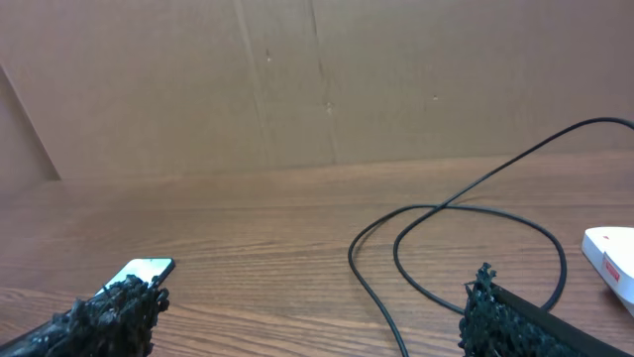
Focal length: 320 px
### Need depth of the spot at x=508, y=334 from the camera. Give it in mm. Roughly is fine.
Approx. 77 millimetres.

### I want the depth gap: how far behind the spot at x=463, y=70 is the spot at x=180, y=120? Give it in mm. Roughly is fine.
Approx. 190 millimetres.

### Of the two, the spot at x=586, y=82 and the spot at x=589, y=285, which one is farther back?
The spot at x=586, y=82.

